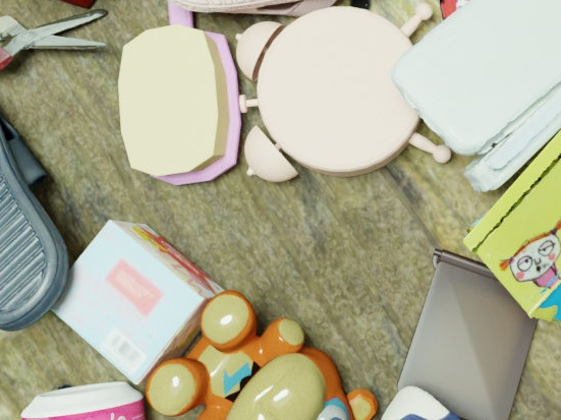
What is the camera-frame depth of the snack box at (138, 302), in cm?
70.5
